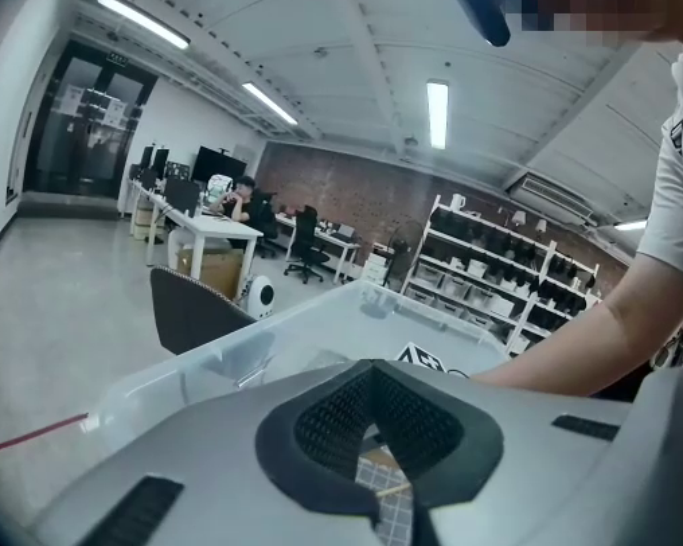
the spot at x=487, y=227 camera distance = 258 centimeters
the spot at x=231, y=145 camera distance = 397 centimeters
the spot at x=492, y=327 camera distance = 271 centimeters
